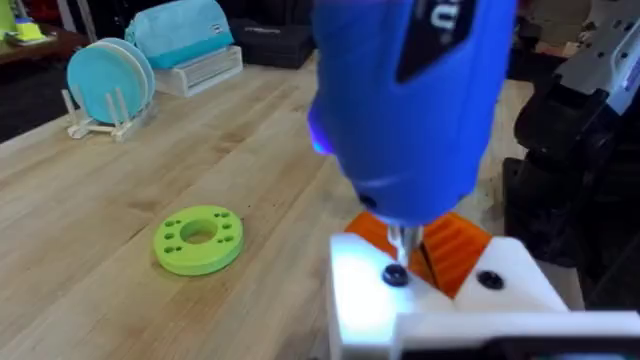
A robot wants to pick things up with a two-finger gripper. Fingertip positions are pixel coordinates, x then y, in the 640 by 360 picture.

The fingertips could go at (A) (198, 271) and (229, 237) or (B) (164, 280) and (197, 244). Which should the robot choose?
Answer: B

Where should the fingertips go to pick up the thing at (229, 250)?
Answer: [[183, 294], [200, 236]]

